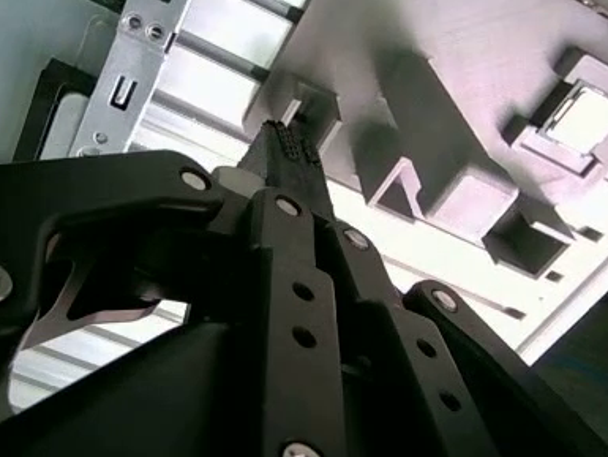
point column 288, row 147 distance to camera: 15.9 cm.
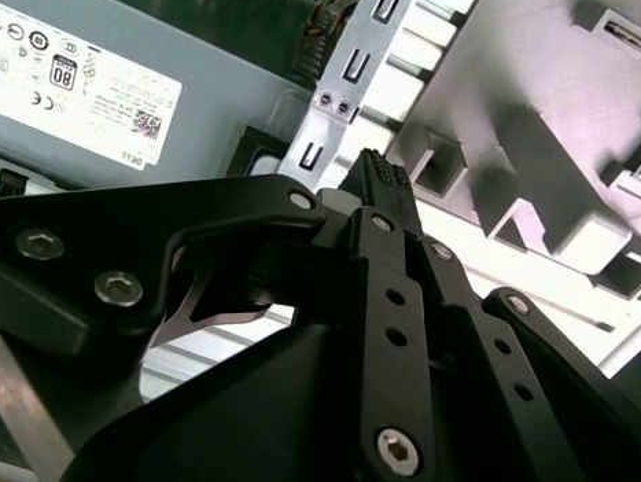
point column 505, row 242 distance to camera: 36.7 cm.
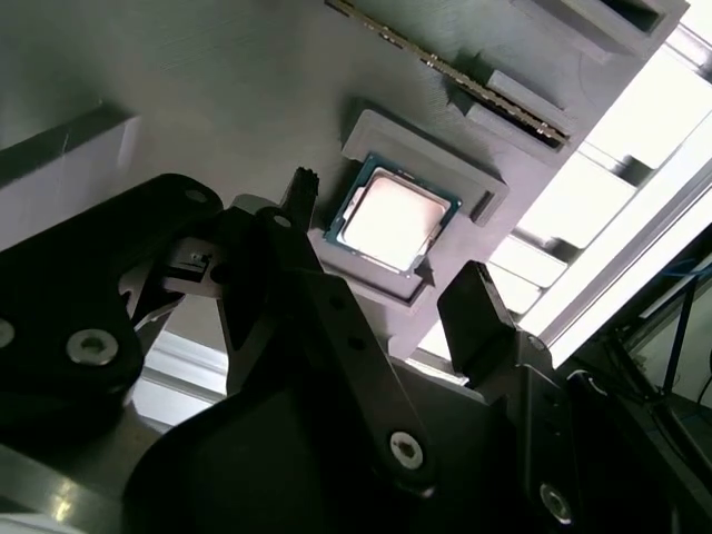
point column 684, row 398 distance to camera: 128.0 cm.
